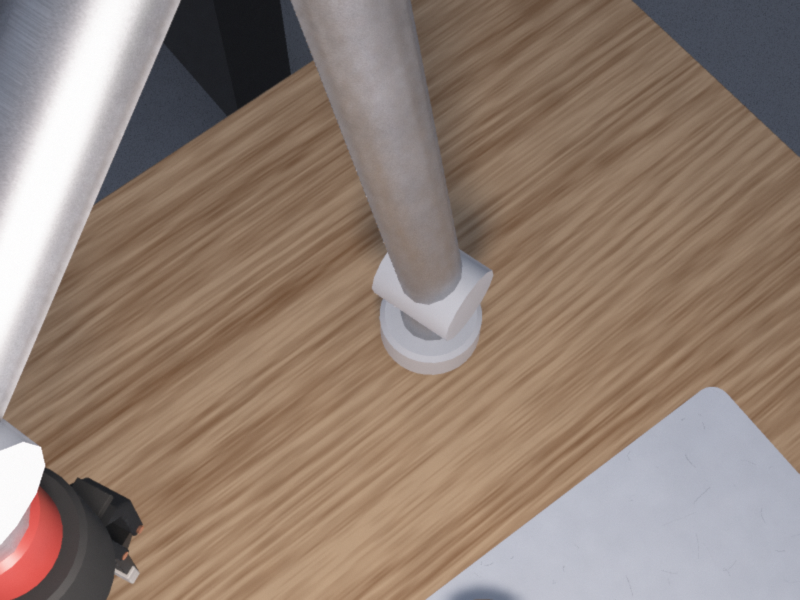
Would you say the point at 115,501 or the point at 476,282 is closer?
the point at 115,501

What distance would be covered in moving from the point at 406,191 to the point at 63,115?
0.329 metres

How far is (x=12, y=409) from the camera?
96.3 centimetres

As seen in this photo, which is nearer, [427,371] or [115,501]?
[115,501]

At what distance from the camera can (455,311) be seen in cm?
86.8

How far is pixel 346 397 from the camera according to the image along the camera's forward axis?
3.172ft

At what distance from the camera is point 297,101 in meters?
1.076

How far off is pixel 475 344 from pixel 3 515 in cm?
58.8

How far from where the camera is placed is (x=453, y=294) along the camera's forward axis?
34.19 inches

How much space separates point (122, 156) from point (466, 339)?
51.80 inches

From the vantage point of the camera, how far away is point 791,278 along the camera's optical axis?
100.7 cm

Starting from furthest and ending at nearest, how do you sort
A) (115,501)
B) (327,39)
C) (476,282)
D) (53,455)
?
(53,455), (476,282), (115,501), (327,39)

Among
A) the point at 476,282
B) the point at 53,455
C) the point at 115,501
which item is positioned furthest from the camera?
the point at 53,455

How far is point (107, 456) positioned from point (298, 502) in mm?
153

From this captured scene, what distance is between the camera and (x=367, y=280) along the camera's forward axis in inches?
39.65

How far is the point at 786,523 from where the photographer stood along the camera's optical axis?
92.6cm

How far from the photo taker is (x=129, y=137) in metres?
2.135

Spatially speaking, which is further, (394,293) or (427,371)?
(427,371)

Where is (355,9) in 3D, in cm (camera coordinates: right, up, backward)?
(-1.7, 11.0, -46.3)

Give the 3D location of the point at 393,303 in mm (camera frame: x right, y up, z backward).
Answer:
(-5, -3, -900)

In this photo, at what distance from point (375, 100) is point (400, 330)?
42.5cm

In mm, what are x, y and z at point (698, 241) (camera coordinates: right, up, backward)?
(248, 49, -1021)

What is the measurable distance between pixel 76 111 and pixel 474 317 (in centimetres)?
63.6
